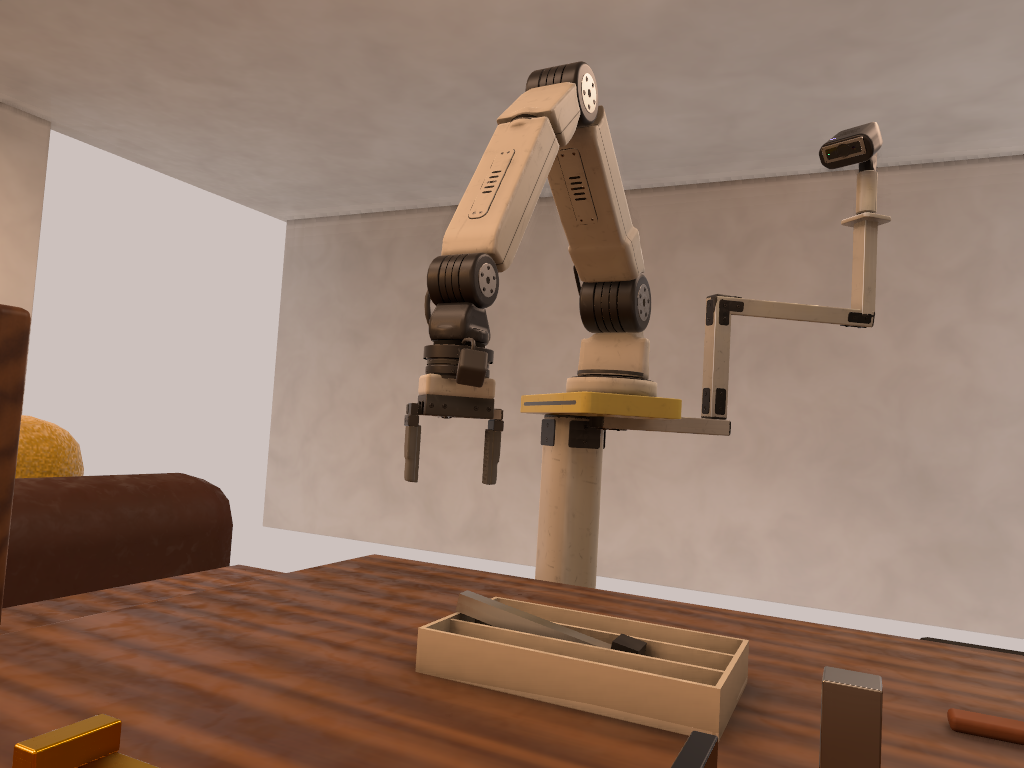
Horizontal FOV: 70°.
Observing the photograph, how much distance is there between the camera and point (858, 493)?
4297 mm

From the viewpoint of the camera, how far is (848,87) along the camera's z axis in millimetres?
3441

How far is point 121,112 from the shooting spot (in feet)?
13.939

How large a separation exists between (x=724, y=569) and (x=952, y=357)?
1.807 m

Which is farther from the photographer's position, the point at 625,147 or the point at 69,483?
the point at 625,147

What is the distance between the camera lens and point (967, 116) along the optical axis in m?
3.663

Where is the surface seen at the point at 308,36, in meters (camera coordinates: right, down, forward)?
(-0.909, -1.552, 3.272)

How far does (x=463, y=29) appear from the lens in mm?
3137

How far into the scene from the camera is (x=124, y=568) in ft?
5.060

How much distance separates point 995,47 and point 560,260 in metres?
2.803

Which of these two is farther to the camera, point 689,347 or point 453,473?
point 453,473

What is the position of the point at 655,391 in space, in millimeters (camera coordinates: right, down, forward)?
(211, 11, 1078)

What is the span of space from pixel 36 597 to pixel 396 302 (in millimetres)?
4560

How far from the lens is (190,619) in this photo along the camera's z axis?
703mm

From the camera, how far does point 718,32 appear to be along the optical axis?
304.3 centimetres

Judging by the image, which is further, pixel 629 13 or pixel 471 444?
pixel 471 444

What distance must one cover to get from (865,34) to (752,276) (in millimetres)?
1823

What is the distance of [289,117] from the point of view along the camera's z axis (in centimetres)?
417.6

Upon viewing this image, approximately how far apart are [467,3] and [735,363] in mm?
2730

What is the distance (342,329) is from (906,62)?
4317 mm

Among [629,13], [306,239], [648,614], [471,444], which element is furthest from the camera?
[306,239]

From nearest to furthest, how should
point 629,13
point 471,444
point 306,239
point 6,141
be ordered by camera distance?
point 629,13, point 6,141, point 471,444, point 306,239

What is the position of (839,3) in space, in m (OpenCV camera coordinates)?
(1.249, -1.452, 2.794)
